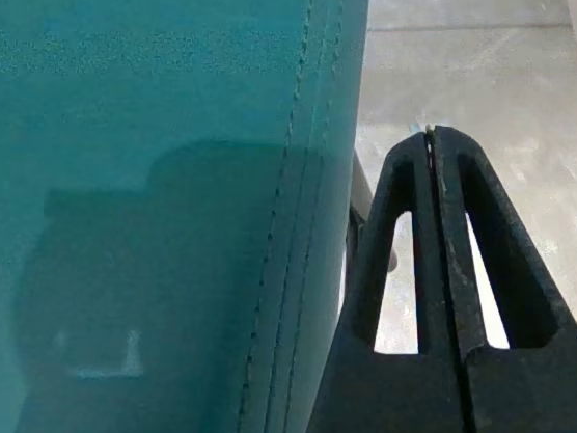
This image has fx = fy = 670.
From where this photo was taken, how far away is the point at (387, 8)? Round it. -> The depth is 39 inches.
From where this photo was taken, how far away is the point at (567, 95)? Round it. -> The depth is 34 inches.
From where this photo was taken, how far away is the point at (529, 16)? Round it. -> The depth is 37 inches.
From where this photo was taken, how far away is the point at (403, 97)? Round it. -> The depth is 36 inches.
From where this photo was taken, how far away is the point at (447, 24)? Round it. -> The depth is 38 inches.
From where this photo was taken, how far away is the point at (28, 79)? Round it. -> The depth is 6 inches.
